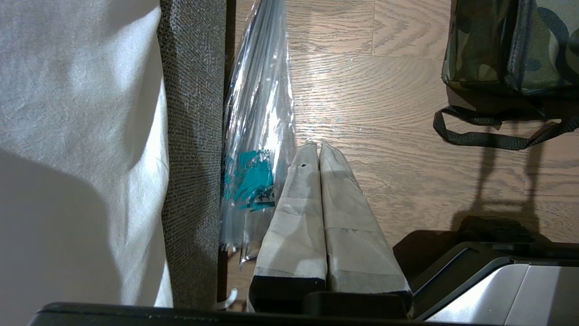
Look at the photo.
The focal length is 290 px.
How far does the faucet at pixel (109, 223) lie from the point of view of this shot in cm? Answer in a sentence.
No faucet in view, so I can't say.
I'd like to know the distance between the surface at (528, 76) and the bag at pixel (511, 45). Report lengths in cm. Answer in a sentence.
The surface at (528, 76) and the bag at pixel (511, 45) are 4.6 cm apart.
